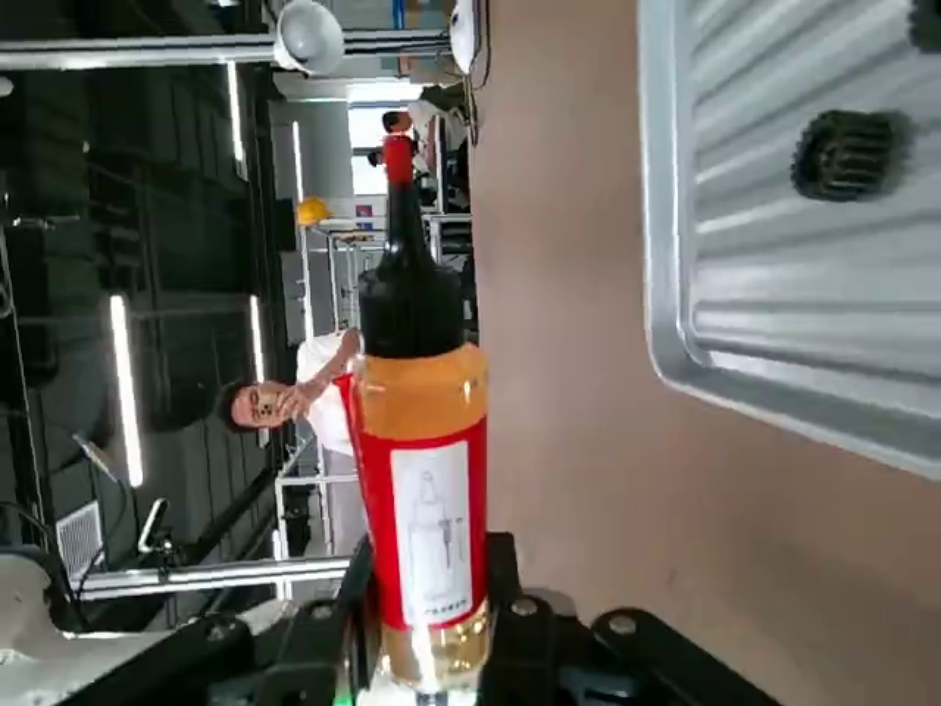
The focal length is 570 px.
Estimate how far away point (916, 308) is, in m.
0.13
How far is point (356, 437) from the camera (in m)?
0.12
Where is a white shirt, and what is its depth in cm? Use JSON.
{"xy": [328, 415], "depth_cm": 206.3}
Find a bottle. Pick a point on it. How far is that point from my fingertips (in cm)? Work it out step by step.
Where the fingertips would meet: at (441, 555), depth ≈ 15.6 cm
Bottle: at (419, 375), depth ≈ 11.2 cm
Forward = object depth - fingertip depth = 11.2 - 15.6 = -4.4 cm
Right of the fingertips ≈ -0.2 cm
Down from the fingertips ≈ -5.1 cm
Distance = √(forward² + right² + down²) = √((-4.4)² + (-0.2)² + (-5.1)²) = 6.7 cm
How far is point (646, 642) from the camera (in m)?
0.10
